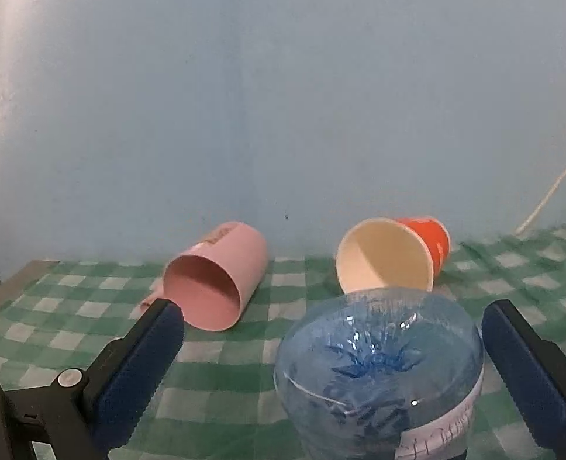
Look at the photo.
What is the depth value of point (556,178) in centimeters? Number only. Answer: 38.5
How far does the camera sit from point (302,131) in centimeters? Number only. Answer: 39.1
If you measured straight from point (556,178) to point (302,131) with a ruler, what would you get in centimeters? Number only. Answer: 35.8
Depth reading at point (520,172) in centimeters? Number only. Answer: 38.8
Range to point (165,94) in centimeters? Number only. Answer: 38.6
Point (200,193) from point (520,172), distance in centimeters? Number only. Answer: 40.9
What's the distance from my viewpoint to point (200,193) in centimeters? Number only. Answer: 42.4
